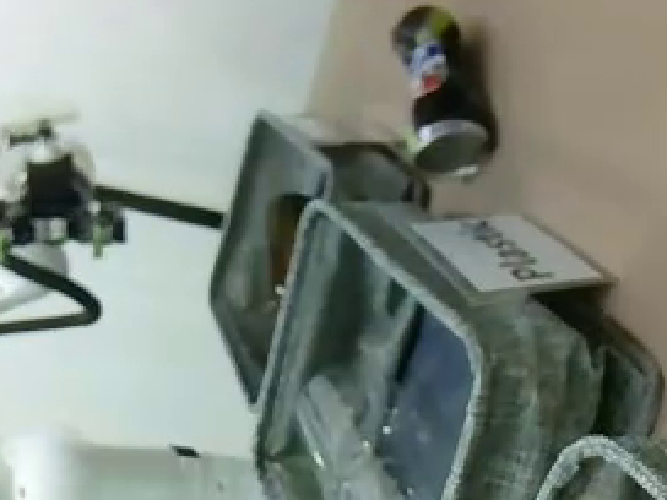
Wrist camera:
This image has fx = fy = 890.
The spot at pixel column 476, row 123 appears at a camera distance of 601 millimetres.
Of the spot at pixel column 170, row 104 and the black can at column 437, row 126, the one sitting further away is the spot at pixel column 170, row 104.
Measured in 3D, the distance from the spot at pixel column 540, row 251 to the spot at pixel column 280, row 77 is 998 millimetres.
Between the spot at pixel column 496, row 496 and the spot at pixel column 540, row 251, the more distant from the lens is the spot at pixel column 540, row 251.
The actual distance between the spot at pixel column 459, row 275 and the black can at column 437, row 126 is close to 172 millimetres.
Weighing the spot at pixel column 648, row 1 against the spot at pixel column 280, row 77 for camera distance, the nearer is the spot at pixel column 648, row 1.
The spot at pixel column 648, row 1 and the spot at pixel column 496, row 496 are 285 millimetres apart.
